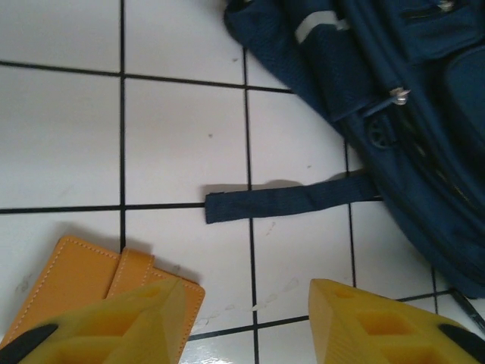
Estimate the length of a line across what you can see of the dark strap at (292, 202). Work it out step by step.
Real size ≈ 2.3 cm
Edge pixels: (290, 187), (294, 214)
Size in the image = √((294 − 290)² + (214 − 187)²) = 27 px
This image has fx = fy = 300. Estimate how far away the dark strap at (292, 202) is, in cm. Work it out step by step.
Depth = focal length × real size ÷ size in the image = 300 × 2.3 ÷ 27 = 25.6 cm
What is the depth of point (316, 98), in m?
0.265
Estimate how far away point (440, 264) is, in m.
0.277
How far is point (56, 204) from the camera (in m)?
0.205
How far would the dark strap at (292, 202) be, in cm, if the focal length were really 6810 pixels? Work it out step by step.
Depth = focal length × real size ÷ size in the image = 6810 × 2.3 ÷ 27 = 580.1 cm
